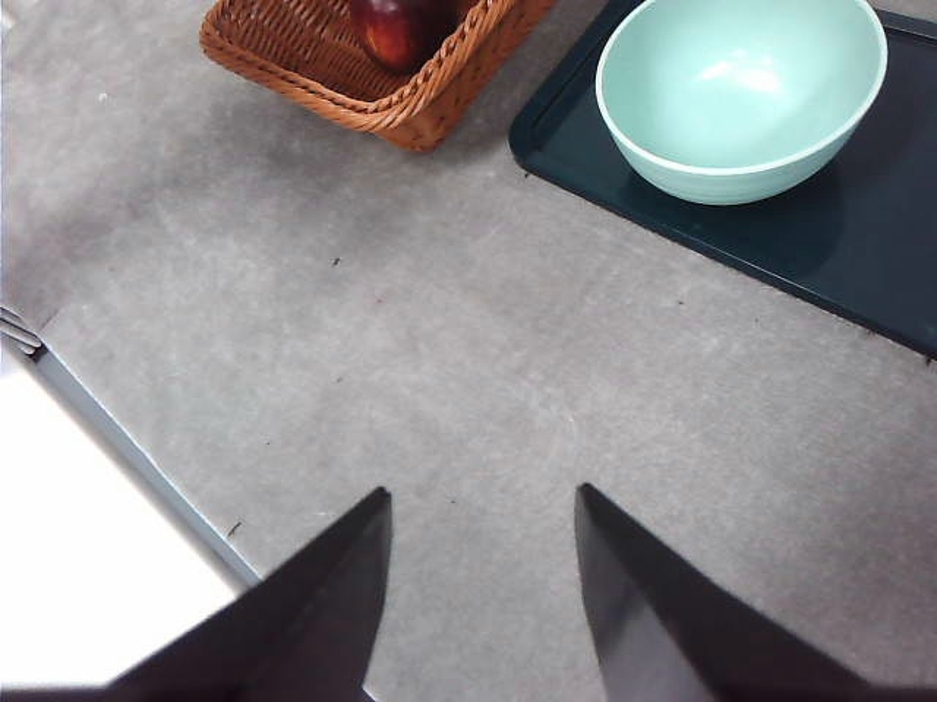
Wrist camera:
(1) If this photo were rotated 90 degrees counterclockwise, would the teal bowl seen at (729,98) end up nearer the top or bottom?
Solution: Top
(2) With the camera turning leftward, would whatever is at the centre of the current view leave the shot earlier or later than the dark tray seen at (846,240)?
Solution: Later
